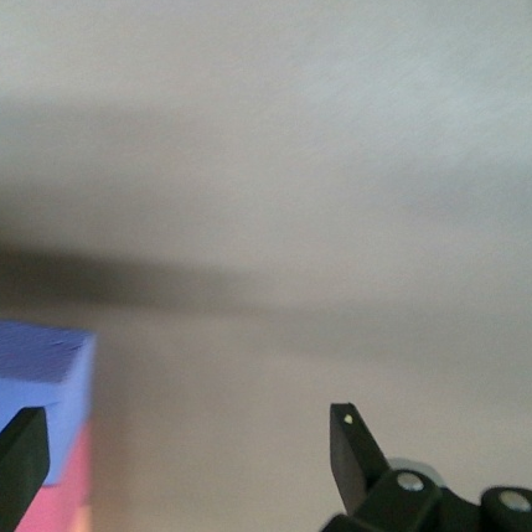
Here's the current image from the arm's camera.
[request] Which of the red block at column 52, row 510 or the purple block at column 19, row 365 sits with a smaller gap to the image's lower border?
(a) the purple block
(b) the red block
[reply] b
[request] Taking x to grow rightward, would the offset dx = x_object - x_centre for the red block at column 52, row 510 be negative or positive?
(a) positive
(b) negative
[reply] b
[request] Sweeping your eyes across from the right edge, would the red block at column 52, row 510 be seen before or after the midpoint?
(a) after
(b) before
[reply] a
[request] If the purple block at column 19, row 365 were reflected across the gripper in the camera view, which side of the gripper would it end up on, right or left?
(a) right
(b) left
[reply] a
